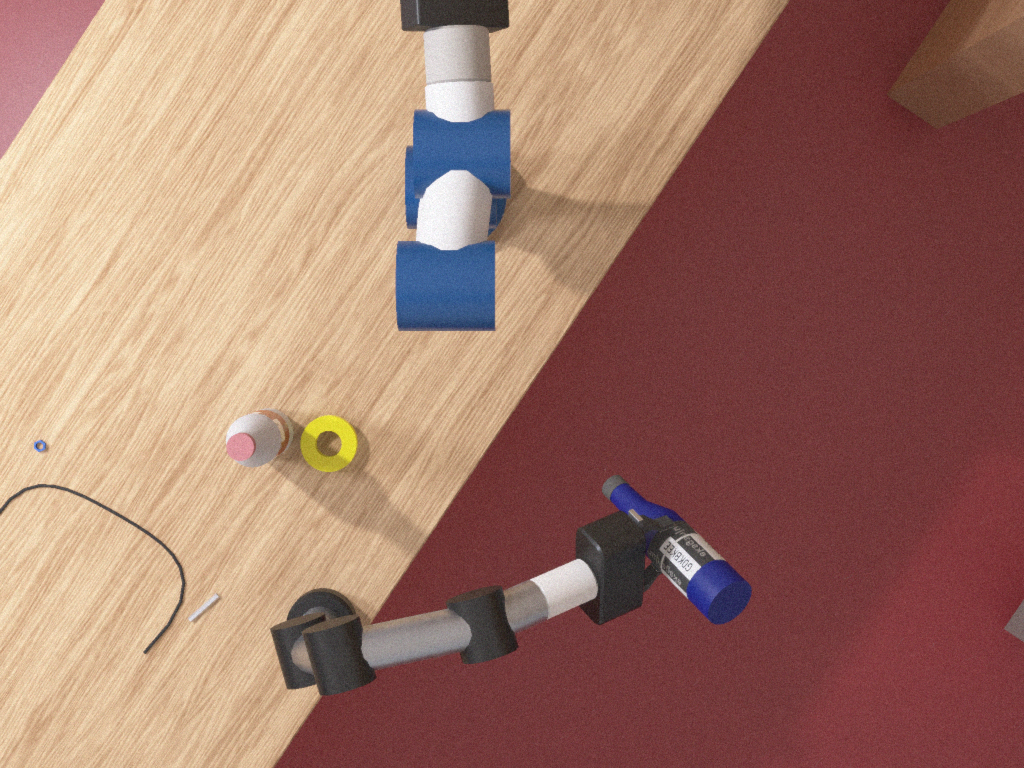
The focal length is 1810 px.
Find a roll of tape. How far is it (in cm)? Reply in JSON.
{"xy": [313, 450], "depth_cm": 218.0}
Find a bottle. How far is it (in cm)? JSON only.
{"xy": [686, 558], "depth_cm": 201.7}
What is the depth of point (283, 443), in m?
2.107
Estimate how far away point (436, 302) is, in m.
1.795
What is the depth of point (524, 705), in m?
2.862
